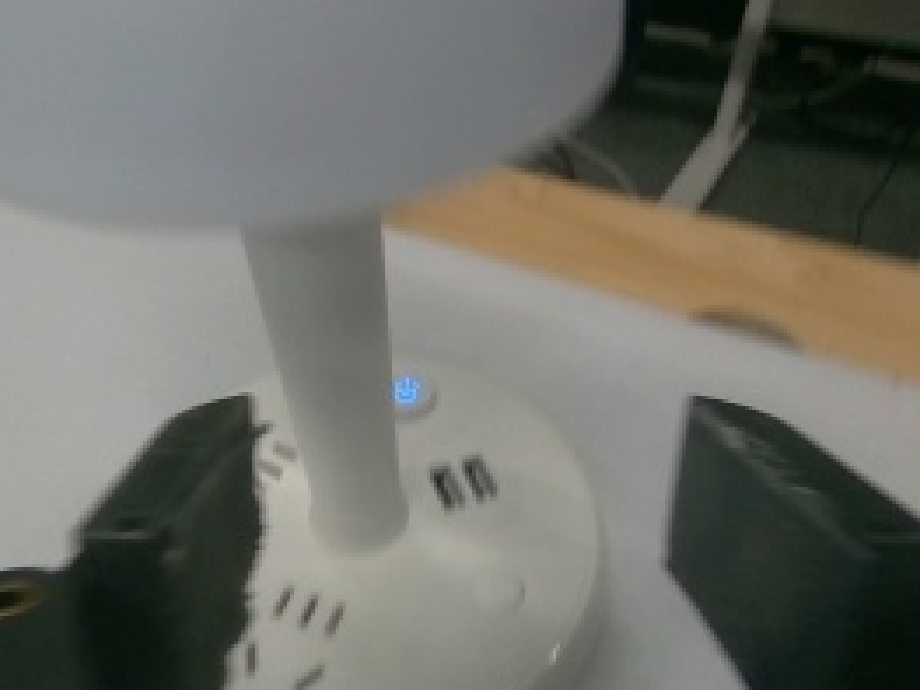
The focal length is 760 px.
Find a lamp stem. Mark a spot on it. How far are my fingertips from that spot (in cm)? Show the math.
Where the fingertips would meet: at (450, 457), depth ~ 11.2 cm
Lamp stem: at (316, 264), depth ~ 11.8 cm
Ahead = object depth - fingertip depth = 11.8 - 11.2 = 0.6 cm
Right of the fingertips ~ -2.0 cm
Down from the fingertips ~ -3.0 cm
Total distance = sqrt(ahead**2 + right**2 + down**2) = sqrt(0.6**2 + (-2.0)**2 + (-3.0)**2) = 3.7 cm
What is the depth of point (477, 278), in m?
0.29
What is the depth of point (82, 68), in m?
0.07
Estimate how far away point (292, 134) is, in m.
0.07
